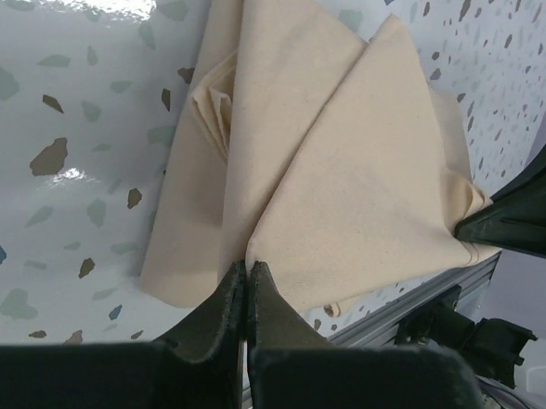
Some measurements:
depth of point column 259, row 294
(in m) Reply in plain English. Relative to the camera, point column 259, row 294 sits at a depth of 0.103 meters.
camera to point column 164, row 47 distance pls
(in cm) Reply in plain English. From the viewpoint of this photo, point column 164, row 47 is 19.2 centimeters away.
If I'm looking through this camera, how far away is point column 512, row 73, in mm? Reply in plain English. From where the picture was taken, point column 512, row 73 is about 509 millimeters away.
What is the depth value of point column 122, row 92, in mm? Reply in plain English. In camera coordinates, point column 122, row 92 has a depth of 186 millimeters.
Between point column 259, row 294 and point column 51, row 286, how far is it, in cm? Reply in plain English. A string stretched from point column 51, row 286 to point column 259, row 294 would measure 15.3 centimeters.
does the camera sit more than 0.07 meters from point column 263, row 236 yes
